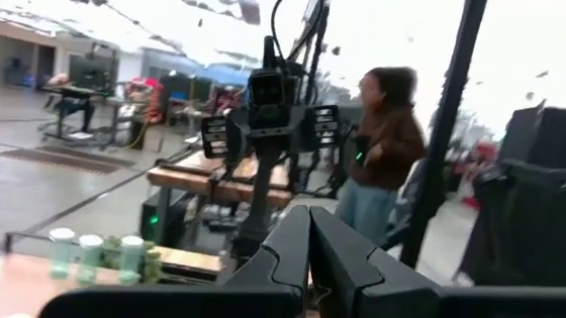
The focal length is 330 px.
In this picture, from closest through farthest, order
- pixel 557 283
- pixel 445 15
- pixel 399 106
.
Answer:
1. pixel 399 106
2. pixel 557 283
3. pixel 445 15

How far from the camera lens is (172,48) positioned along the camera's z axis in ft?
16.368

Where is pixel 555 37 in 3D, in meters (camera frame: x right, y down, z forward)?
(2.971, -1.322, 3.544)

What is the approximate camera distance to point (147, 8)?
4.795 m

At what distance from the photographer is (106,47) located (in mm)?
4919

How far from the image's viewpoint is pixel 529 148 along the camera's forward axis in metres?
2.562

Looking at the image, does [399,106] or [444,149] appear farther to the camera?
[399,106]

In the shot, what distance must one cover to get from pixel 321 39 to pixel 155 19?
4004 mm

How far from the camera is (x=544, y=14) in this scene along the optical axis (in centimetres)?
332.7

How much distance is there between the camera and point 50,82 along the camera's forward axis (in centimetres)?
495.8

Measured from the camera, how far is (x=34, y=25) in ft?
15.548

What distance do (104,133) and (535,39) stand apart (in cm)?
599.7

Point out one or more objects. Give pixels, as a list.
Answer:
- person (383, 153)

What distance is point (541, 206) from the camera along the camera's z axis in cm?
254.2

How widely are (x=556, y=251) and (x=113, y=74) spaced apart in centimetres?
568.9

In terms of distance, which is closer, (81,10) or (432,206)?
(432,206)

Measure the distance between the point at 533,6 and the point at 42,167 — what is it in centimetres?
573.2

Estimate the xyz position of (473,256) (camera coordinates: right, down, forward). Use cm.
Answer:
(179.0, 92.1, 302.5)
